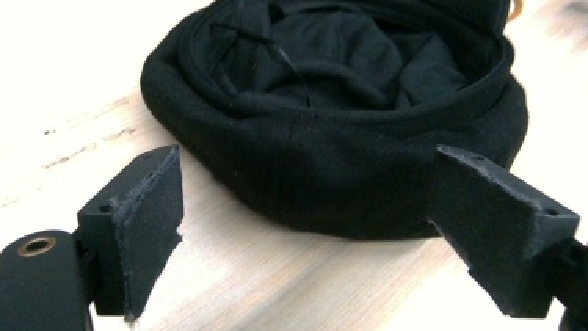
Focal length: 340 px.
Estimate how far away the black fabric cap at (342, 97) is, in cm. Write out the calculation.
Real size ≈ 20.1 cm
Endpoints: (145, 97), (524, 97)
Apparent size = 524 − 145 = 379 px
Distance from the camera = focal length × real size ÷ apparent size = 340 × 20.1 ÷ 379 = 18.0 cm
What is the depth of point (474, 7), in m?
0.218
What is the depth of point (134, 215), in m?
0.071
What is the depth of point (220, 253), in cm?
16.7
